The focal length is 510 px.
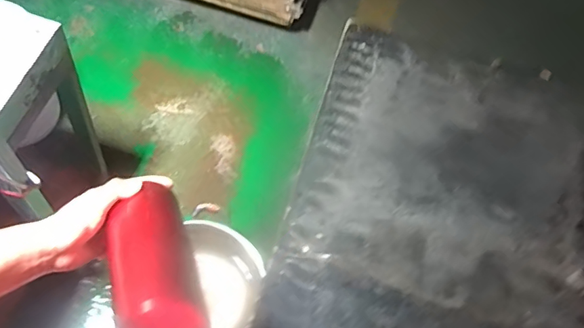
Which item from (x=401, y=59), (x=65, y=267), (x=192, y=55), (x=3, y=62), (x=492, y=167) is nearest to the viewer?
(x=65, y=267)

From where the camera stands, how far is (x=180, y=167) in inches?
61.81

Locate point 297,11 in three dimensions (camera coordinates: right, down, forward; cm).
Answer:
(1.0, -52.0, 171.9)

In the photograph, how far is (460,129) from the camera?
1.087 meters

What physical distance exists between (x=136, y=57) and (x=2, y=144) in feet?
3.198

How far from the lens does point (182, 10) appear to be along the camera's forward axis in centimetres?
185.5

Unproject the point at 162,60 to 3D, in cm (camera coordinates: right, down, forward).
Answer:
(-45.9, -36.6, 172.3)

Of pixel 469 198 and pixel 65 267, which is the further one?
pixel 469 198

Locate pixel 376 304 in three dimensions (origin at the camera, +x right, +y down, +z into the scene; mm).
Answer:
(135, 235, 896)

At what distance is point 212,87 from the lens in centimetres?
172.2

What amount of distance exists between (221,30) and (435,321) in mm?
1308

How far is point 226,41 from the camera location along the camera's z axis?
1823 mm

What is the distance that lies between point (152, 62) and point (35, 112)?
2.771 ft

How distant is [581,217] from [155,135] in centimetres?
113.2

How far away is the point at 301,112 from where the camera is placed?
174.0 centimetres

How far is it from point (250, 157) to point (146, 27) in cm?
63.1

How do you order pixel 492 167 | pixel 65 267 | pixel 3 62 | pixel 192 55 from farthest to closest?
pixel 192 55 > pixel 492 167 > pixel 3 62 > pixel 65 267

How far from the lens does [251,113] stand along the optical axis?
171.9 centimetres

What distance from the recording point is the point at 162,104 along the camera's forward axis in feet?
5.375

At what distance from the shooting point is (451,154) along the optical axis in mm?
1058

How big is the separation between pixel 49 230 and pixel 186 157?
1.100m

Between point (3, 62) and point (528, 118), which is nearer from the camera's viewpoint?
point (3, 62)

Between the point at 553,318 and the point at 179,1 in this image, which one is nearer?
the point at 553,318
